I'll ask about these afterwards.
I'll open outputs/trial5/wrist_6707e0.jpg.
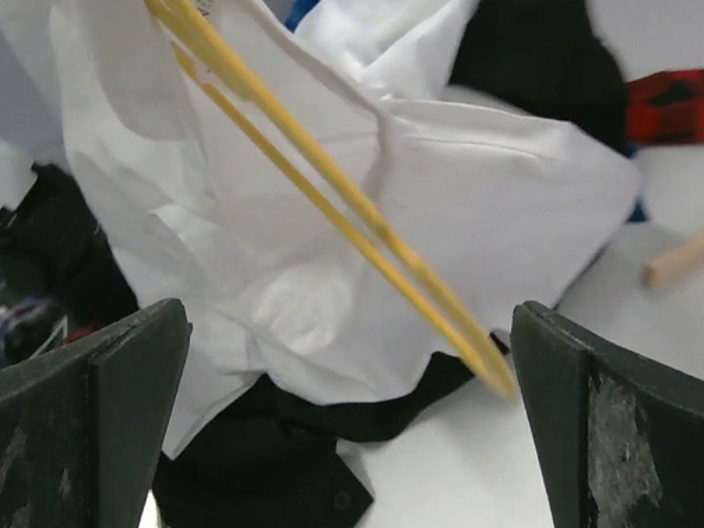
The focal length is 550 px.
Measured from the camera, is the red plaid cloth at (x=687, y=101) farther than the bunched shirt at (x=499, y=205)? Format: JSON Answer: {"value": true}
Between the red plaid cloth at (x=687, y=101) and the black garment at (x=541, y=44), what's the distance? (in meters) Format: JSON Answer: {"value_m": 0.202}
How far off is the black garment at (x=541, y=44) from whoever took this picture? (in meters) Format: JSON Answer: {"value_m": 0.400}
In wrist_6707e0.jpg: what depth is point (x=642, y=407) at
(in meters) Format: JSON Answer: {"value_m": 0.078}
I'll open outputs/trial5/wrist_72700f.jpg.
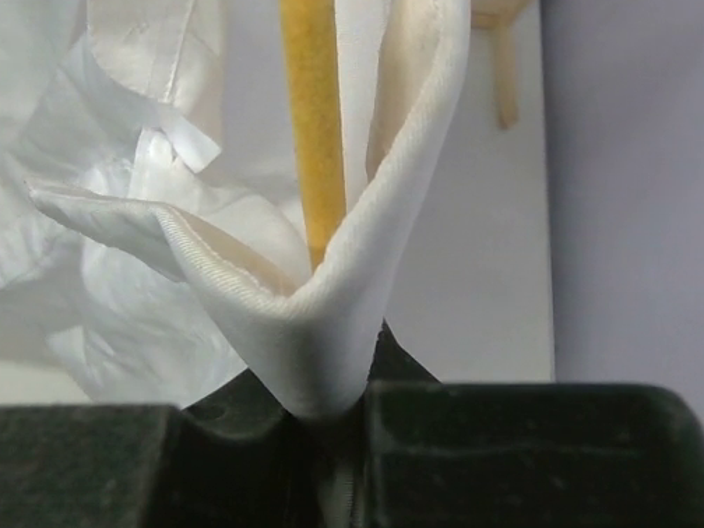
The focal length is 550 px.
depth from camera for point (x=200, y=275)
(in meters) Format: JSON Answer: {"value_m": 0.081}
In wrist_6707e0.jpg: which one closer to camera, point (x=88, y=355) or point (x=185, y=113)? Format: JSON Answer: {"value": "point (x=88, y=355)"}
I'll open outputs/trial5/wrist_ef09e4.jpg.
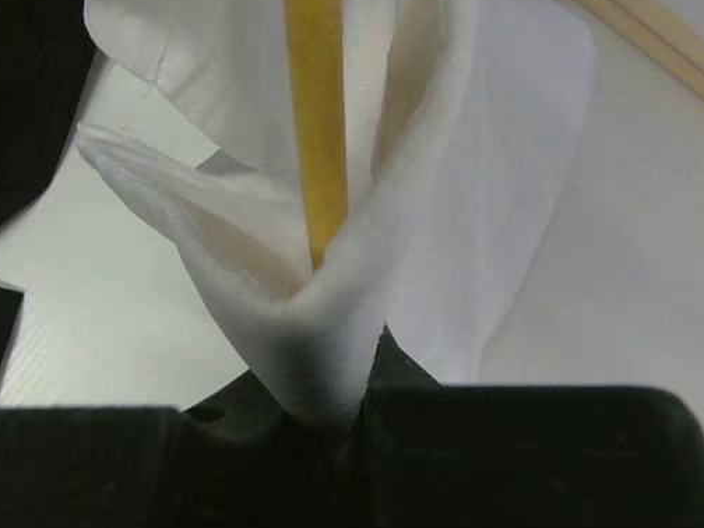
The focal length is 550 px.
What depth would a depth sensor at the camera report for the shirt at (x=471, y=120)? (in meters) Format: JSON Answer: {"value_m": 0.414}
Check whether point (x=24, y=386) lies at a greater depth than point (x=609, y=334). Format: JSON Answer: {"value": false}
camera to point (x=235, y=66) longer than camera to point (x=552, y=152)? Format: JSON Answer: {"value": false}
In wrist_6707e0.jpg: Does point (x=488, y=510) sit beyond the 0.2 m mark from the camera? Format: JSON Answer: {"value": true}
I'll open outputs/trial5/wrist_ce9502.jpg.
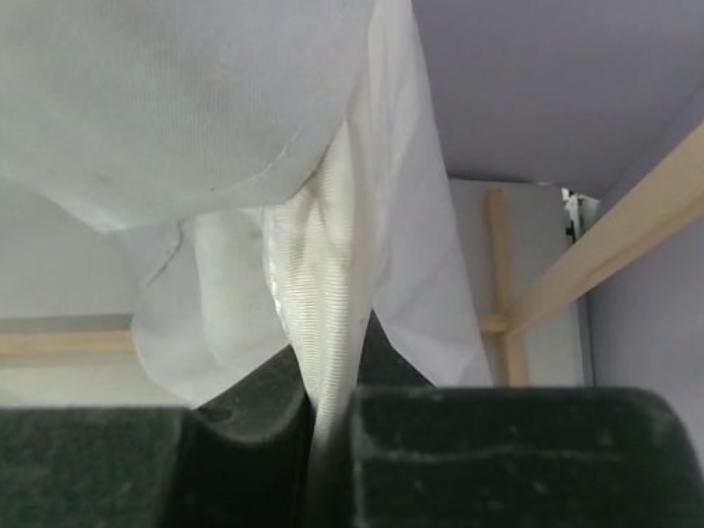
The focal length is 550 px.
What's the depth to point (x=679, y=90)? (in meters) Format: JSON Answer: {"value_m": 0.392}
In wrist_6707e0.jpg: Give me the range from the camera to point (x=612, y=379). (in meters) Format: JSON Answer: {"value_m": 0.089}
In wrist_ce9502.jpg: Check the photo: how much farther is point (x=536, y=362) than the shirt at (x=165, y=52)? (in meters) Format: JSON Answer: {"value_m": 0.427}
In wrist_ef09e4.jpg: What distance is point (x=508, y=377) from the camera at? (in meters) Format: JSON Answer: {"value_m": 0.426}
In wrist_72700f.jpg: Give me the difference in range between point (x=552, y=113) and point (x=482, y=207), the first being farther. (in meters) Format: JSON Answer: {"value_m": 0.091}
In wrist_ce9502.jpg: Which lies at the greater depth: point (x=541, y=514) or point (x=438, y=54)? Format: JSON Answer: {"value": "point (x=438, y=54)"}
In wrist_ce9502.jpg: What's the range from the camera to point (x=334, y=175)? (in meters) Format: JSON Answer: {"value_m": 0.087}
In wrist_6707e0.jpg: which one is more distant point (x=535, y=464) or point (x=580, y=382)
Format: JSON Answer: {"value": "point (x=535, y=464)"}
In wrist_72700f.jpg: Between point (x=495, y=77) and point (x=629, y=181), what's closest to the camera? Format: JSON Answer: {"value": "point (x=629, y=181)"}
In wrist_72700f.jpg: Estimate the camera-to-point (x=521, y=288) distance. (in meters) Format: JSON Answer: {"value_m": 0.591}
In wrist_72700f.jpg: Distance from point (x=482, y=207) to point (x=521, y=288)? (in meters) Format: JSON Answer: {"value_m": 0.098}
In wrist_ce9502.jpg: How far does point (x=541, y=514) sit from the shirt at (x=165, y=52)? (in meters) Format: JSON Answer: {"value_m": 0.073}
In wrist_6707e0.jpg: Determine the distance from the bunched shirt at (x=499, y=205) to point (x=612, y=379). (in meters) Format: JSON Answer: {"value_m": 0.256}
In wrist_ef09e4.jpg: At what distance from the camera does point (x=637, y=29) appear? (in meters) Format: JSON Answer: {"value_m": 0.433}
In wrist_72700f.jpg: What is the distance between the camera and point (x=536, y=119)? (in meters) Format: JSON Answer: {"value_m": 0.643}
